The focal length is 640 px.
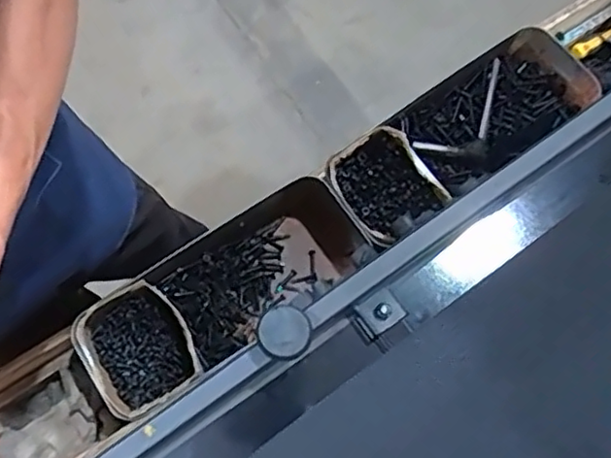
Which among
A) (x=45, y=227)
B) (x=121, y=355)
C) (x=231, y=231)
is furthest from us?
(x=231, y=231)

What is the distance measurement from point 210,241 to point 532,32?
446 mm

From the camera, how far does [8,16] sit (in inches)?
14.53

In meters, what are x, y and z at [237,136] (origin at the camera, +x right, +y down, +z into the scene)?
(-0.142, -0.194, 1.340)

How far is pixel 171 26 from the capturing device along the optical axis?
4.850 ft

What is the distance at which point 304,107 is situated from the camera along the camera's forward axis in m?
1.43

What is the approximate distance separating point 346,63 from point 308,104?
0.415ft

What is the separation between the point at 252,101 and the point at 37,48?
103.4cm

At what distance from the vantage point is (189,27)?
1.48m

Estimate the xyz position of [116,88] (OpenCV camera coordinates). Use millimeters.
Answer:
(-420, -311, 1410)

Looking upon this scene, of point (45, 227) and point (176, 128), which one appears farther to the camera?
point (176, 128)

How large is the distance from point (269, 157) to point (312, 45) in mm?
303

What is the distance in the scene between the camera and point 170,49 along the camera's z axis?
56.99 inches

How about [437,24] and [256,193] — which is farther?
[437,24]

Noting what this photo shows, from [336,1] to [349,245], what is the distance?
3.049 feet

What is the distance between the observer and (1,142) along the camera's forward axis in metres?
0.37

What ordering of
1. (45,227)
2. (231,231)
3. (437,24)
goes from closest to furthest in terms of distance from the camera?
(45,227)
(231,231)
(437,24)

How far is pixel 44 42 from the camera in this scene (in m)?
0.39

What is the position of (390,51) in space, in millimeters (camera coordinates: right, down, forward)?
(197, -411, 1509)

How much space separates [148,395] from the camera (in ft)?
2.17

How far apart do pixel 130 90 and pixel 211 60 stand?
193 millimetres

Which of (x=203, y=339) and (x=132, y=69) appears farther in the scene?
(x=132, y=69)

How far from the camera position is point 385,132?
0.72m
